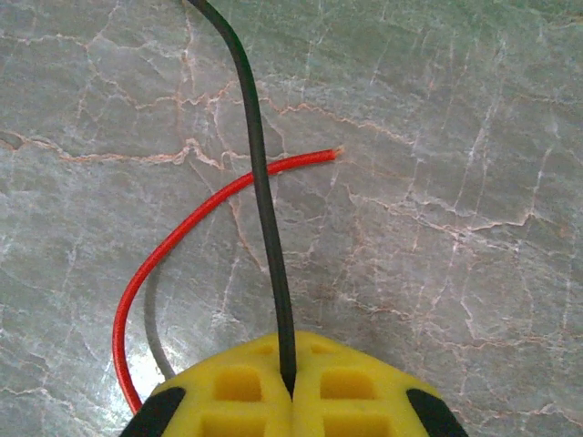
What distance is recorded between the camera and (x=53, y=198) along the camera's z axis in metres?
0.112

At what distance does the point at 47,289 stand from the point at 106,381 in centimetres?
3.4

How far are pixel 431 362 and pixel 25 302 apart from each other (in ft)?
0.424

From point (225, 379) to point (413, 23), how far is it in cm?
11.1

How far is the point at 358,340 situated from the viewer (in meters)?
0.109

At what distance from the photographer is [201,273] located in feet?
0.363

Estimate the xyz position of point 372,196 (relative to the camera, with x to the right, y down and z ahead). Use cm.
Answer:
(2.4, -0.6, 10.9)

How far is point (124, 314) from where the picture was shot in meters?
0.107

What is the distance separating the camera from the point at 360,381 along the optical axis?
7.1 centimetres

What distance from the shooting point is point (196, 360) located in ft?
0.363

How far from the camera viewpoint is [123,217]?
0.111 meters

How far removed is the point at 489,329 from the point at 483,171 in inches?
1.90

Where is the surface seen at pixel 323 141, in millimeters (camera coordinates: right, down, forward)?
(9, -23, 110)

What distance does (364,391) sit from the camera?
0.072 meters

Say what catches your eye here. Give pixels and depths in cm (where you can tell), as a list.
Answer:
- thin black wire [260, 182]
- thin red wire [183, 223]
- grey veined stone-look tabletop [455, 182]: 10.8 cm
